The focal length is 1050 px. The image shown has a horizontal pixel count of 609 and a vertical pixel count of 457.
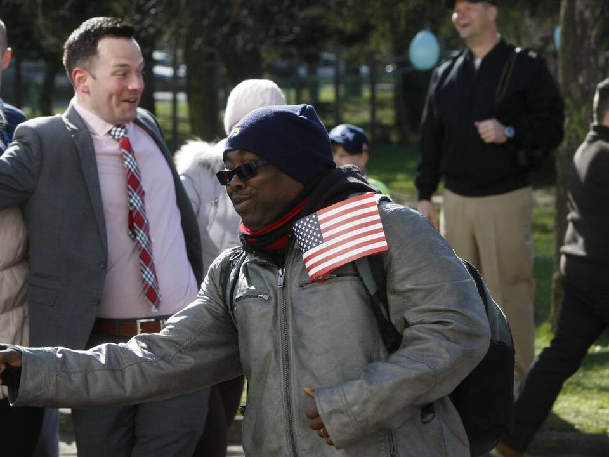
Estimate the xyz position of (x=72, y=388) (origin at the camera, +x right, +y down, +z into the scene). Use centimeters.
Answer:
(-67, 46, 304)

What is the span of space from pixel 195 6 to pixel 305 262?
10.4m

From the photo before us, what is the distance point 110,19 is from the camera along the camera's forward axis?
4487 mm

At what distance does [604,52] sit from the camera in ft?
73.3

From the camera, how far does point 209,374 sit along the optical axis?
3234 millimetres

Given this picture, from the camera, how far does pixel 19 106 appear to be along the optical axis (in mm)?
22647

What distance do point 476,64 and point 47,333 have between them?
11.8 feet

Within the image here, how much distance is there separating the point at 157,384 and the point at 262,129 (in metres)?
0.85

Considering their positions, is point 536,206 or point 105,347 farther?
point 536,206

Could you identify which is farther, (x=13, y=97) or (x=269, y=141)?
(x=13, y=97)

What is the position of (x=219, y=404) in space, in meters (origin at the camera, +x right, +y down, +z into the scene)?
(-0.39, 0.80, 4.78)

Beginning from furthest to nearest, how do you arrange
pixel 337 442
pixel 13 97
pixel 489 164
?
pixel 13 97
pixel 489 164
pixel 337 442

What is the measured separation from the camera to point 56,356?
3.06 meters

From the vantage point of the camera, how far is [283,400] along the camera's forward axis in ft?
9.27

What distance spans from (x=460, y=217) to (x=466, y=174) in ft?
0.93

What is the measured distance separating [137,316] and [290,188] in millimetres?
1645

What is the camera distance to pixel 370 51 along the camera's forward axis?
24284mm

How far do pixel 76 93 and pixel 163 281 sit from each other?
87 cm

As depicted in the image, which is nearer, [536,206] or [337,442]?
[337,442]

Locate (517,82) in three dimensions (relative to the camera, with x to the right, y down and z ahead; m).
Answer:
(1.32, -0.91, 6.52)

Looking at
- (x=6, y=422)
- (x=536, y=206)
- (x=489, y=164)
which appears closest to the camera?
(x=6, y=422)

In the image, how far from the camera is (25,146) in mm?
4166

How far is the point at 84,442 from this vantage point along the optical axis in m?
4.26
